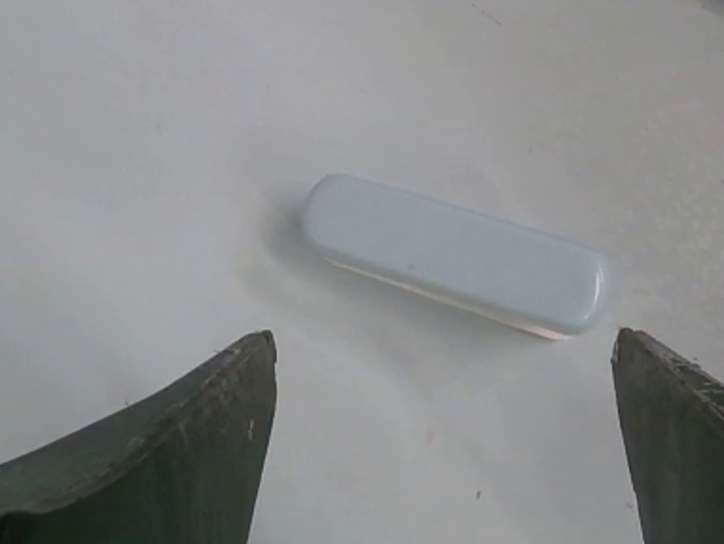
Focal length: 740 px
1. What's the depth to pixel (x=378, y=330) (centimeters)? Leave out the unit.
27.9
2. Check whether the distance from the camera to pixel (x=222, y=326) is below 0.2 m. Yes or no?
no
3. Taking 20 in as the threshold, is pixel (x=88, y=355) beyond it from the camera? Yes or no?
no
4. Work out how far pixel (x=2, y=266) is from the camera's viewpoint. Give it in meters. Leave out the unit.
0.296
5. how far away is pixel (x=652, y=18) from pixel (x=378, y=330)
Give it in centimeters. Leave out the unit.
16.6
